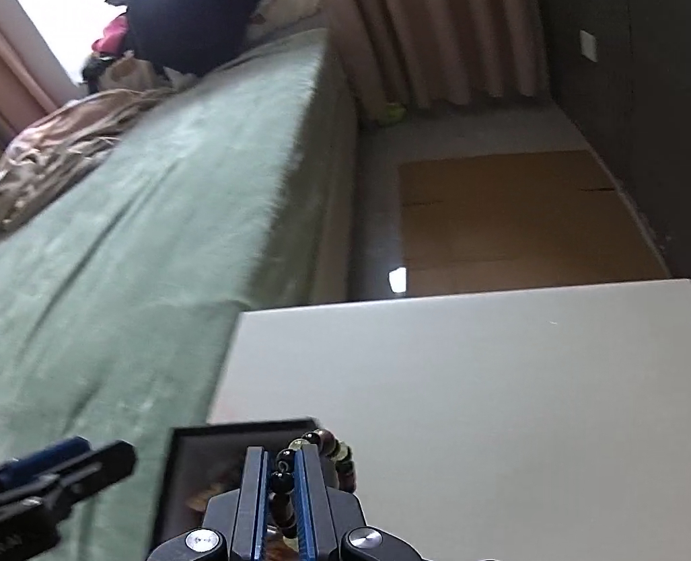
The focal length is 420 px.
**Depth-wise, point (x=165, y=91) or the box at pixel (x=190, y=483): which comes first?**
the box at pixel (x=190, y=483)

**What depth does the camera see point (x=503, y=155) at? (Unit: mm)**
1269 millimeters

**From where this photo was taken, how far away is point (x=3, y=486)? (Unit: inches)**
5.5 inches

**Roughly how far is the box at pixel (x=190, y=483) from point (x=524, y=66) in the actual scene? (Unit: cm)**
168.7 centimeters

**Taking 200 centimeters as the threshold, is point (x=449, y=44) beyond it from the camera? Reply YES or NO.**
NO

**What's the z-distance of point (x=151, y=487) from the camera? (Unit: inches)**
11.0 inches

